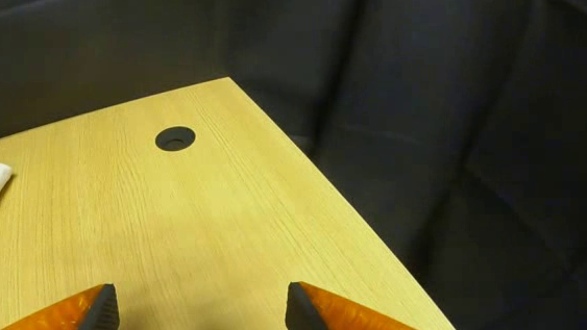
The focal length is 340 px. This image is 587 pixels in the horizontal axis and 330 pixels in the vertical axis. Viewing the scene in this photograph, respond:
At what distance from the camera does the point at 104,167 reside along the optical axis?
381 mm

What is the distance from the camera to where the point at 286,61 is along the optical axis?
1.912 ft

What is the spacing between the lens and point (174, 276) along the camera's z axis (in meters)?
0.28

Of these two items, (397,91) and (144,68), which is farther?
(397,91)

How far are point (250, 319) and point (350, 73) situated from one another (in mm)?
503

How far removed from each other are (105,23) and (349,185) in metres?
0.60

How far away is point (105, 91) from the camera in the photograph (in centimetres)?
45.4

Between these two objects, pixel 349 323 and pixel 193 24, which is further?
pixel 193 24

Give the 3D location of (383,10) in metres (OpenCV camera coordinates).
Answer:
(0.170, -0.286, 0.505)

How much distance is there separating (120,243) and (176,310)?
10.4 cm

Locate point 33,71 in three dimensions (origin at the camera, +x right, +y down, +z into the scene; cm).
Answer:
(-35.1, -15.0, 34.5)

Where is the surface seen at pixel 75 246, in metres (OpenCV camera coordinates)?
(-0.218, 0.101, 0.284)

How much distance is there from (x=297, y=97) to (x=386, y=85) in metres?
0.17

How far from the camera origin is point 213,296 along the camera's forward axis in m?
0.27

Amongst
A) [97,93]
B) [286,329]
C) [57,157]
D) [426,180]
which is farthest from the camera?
[426,180]

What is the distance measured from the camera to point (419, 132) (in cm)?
60.5

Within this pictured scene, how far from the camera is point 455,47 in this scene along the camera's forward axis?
19.22 inches

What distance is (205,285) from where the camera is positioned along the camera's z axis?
0.916ft

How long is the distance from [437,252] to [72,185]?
0.75m

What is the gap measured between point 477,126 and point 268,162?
406 mm

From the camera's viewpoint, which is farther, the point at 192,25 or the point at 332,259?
the point at 192,25

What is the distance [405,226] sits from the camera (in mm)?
755

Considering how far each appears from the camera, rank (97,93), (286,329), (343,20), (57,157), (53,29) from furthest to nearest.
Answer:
1. (343,20)
2. (97,93)
3. (57,157)
4. (53,29)
5. (286,329)
